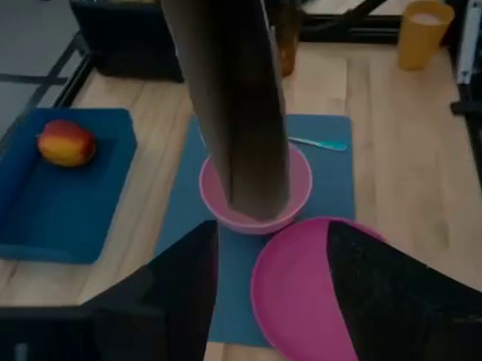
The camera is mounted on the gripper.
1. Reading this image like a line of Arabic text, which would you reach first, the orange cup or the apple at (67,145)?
the orange cup
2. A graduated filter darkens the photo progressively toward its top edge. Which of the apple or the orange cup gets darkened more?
the orange cup
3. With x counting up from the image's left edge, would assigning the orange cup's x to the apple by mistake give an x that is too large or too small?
too large
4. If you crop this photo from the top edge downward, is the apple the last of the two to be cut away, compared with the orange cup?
yes
